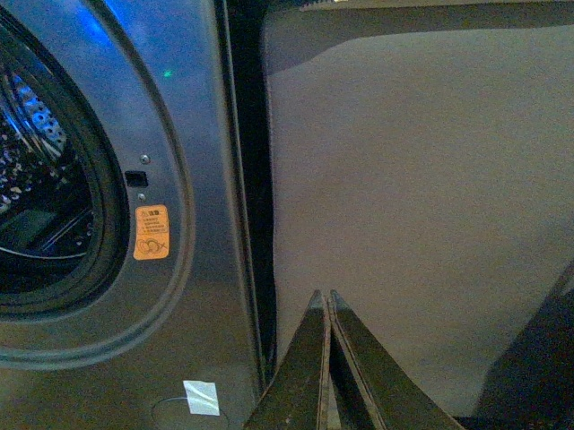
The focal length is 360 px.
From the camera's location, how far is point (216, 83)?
27.1 cm

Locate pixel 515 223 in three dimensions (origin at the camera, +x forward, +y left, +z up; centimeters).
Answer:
(33.2, -21.4, -0.4)

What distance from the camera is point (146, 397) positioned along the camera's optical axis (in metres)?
0.48

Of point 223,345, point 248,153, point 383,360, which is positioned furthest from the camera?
point 223,345

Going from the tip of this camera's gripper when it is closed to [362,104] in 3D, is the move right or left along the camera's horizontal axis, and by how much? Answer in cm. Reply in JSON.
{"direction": "right", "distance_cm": 5.2}

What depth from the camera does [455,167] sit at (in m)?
0.31

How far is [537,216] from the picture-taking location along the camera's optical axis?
327mm

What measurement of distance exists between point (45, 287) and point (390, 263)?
1.293ft

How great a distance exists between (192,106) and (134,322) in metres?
0.27

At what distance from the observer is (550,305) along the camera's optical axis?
0.38 meters

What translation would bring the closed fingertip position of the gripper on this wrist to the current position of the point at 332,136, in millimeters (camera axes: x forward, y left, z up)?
(199, -30, 92)

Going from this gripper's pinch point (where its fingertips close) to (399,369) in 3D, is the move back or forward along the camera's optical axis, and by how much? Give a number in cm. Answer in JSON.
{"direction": "back", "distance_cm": 3.3}

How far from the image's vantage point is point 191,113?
0.28 m

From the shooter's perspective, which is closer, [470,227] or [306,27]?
[306,27]

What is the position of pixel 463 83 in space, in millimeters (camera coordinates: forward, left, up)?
(270, -134, 103)

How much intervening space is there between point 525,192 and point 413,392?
31.9cm

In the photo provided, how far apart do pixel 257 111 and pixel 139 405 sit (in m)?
0.43

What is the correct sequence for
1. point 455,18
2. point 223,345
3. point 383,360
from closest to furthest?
point 383,360 < point 455,18 < point 223,345

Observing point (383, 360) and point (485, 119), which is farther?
point (485, 119)

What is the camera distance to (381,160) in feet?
1.01

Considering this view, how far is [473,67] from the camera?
0.26 metres

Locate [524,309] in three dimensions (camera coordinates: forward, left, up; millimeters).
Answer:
(388, -259, -99)

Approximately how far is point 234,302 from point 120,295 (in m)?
0.13

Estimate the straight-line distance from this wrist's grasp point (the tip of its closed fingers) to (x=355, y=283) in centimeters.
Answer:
29.5

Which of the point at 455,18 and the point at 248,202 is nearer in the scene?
the point at 455,18

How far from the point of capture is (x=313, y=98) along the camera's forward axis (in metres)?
0.28

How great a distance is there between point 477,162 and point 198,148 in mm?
237
